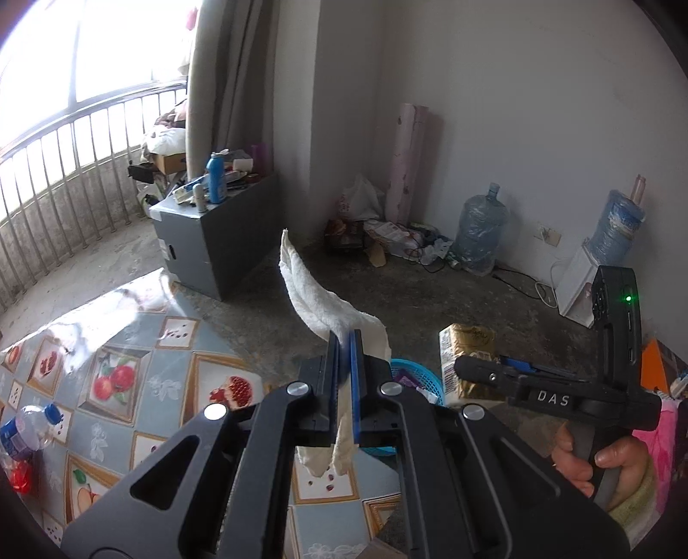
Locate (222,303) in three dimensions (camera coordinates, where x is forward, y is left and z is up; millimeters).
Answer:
(1064, 534, -126)

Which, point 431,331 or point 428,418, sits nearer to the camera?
point 428,418

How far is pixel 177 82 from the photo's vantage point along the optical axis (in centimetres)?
137.7

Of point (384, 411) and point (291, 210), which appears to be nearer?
point (384, 411)

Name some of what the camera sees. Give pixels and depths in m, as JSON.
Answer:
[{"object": "fruit-print tablecloth", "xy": [128, 344], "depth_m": 0.316}]

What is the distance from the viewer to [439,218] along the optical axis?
154.5cm

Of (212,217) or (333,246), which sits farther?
(333,246)

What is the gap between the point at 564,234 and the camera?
44.20 inches

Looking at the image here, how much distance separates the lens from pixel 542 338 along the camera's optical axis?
40.81 inches

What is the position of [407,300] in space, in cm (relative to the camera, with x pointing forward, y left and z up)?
(119.7, -28.6, -12.2)

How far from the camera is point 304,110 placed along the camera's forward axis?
106.4 centimetres

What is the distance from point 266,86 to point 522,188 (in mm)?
1481

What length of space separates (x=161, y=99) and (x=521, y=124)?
246.5 cm

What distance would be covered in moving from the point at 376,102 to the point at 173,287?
1.525 metres

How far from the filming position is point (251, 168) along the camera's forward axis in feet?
3.588

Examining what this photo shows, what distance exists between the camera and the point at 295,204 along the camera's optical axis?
136.3cm

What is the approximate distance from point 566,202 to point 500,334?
852mm

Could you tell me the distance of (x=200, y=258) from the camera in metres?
0.913
